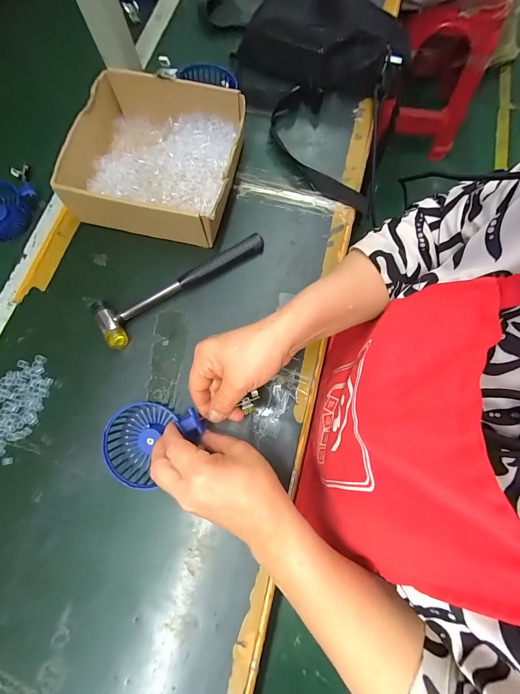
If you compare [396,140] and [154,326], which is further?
[396,140]

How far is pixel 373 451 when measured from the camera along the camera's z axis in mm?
251

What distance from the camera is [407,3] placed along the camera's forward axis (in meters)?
0.819

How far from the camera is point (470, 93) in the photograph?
1067 mm

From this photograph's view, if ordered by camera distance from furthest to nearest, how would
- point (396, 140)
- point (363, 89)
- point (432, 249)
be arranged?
point (396, 140)
point (363, 89)
point (432, 249)

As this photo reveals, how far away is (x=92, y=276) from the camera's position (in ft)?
1.322

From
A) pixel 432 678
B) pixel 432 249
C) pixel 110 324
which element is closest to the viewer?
pixel 432 678

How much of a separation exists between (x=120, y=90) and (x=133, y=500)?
1.751 ft

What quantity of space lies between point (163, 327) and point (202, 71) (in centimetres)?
40.4

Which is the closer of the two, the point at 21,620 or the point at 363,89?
the point at 21,620

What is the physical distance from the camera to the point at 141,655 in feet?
0.973

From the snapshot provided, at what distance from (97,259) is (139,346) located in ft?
0.463

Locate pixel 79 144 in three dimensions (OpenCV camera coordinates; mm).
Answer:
(-236, -265, 394)

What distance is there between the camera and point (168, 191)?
418mm

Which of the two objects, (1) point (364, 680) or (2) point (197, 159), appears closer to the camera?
(1) point (364, 680)

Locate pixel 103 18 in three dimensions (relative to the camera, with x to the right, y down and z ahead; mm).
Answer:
(-209, -439, 403)

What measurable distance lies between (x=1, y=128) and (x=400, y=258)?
2.286ft

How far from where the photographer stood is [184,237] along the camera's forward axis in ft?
1.339

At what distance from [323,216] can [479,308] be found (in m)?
0.273

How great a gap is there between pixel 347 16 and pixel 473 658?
71.9 centimetres

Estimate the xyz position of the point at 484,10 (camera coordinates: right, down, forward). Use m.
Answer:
(0.661, -0.986, 0.884)

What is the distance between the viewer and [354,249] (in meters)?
0.328

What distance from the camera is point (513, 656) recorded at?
0.488ft
